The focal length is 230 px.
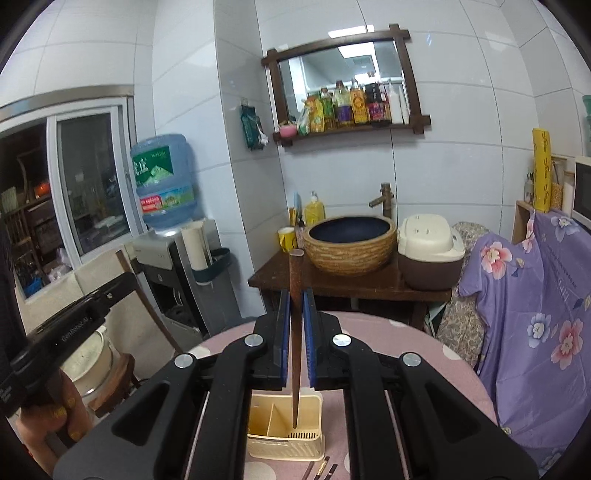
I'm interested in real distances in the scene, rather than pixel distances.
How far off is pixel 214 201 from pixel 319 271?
1.776 feet

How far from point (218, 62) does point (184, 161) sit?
1.484 feet

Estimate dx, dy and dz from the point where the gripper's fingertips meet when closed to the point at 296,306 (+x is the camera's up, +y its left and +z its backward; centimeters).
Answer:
(0.0, 0.1, 1.1)

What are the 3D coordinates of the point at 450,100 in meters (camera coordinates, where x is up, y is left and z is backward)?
(0.636, -0.713, -0.720)

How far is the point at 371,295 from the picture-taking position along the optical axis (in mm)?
727

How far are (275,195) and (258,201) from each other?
0.157 metres

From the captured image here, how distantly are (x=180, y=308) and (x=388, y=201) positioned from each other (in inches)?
45.30

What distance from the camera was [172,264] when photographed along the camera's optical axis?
76.4 cm

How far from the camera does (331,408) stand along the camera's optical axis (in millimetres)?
354

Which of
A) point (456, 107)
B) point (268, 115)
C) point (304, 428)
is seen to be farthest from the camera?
point (268, 115)

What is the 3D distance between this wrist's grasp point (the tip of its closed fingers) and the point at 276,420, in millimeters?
269

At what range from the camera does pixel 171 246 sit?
0.759m

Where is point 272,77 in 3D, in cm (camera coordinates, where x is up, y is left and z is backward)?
(85.7, 12.7, -98.0)

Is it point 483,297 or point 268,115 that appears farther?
point 268,115

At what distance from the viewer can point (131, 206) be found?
899 millimetres

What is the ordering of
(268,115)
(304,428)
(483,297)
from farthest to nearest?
1. (268,115)
2. (483,297)
3. (304,428)

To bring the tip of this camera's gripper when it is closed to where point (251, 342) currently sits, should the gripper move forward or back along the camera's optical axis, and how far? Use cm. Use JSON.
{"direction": "back", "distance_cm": 5.2}

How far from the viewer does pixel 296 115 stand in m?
1.061

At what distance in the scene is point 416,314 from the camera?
0.711 metres

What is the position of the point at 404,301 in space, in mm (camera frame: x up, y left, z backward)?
(-232, -404, -753)

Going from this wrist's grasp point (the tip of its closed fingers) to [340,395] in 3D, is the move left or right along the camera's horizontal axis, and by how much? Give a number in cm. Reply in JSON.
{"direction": "right", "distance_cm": 9.0}

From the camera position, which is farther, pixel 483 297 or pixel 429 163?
pixel 429 163

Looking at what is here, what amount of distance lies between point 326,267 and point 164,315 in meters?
0.852

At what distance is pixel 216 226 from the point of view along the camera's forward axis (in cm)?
99.1

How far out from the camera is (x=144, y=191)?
29.49 inches

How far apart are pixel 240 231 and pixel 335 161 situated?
1.875 feet

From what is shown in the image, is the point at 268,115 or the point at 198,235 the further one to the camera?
the point at 268,115
